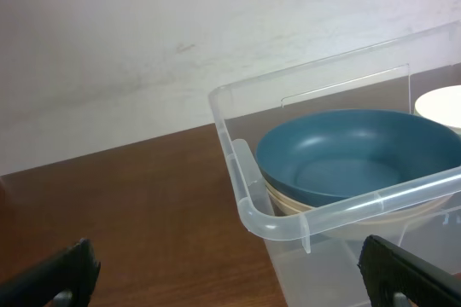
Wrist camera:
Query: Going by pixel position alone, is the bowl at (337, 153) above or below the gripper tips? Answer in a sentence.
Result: The bowl at (337, 153) appears above the gripper tips in the image.
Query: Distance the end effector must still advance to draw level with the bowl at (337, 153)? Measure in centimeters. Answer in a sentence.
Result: Projected onto the approach axis, the distance from the fingertips to the bowl at (337, 153) comes to 26.2 cm.
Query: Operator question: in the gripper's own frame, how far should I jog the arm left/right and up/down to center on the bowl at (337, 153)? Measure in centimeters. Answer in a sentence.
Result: In the gripper's frame, pointing the fingers straight at the bowl at (337, 153) calls for a shift of 14.2 cm to the right and 9.0 cm down.
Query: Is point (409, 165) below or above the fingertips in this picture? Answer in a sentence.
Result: Point (409, 165) appears above the fingertips in the picture.
